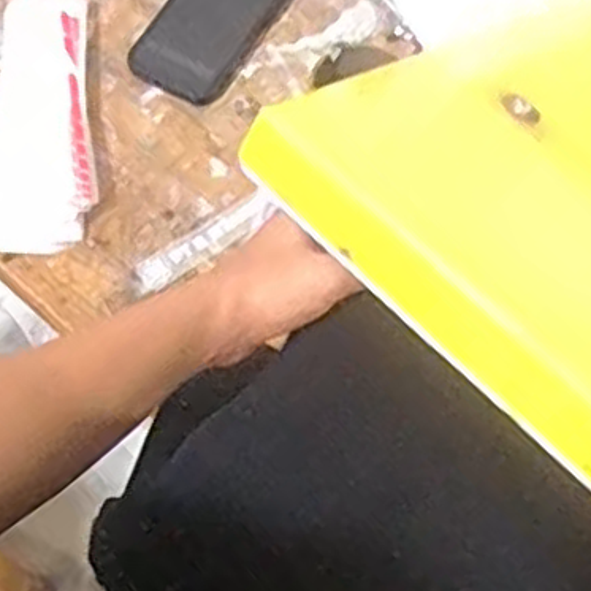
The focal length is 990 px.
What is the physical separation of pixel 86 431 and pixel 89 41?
0.45 metres

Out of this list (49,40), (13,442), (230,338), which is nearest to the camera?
(13,442)

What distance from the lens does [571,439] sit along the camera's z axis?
0.28 m

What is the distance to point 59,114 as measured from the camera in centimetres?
76.8

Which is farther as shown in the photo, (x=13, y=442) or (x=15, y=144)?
(x=15, y=144)

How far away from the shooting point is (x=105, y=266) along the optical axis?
28.85 inches

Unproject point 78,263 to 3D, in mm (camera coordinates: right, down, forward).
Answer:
(-161, -24, 732)

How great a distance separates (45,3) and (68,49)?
6.2 cm

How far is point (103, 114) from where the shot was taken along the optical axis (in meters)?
0.79

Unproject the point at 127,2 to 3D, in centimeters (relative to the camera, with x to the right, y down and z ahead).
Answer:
(-14.4, -25.1, 84.8)

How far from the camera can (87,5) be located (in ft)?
2.75

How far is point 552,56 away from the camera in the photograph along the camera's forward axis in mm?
344

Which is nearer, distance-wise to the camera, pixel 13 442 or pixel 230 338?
pixel 13 442

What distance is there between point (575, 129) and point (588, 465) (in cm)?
10.6

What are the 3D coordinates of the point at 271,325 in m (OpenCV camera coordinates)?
(-0.013, 0.016, 0.539)

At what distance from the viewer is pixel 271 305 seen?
1.749 feet

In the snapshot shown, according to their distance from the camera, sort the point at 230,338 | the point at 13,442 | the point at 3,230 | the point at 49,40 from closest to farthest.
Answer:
1. the point at 13,442
2. the point at 230,338
3. the point at 3,230
4. the point at 49,40

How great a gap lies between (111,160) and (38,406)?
363mm

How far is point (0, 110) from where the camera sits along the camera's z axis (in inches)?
30.53

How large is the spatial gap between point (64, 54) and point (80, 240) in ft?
0.55

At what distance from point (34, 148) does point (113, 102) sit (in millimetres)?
79

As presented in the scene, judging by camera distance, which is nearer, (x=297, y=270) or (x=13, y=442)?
(x=13, y=442)

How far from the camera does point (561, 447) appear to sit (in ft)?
0.91
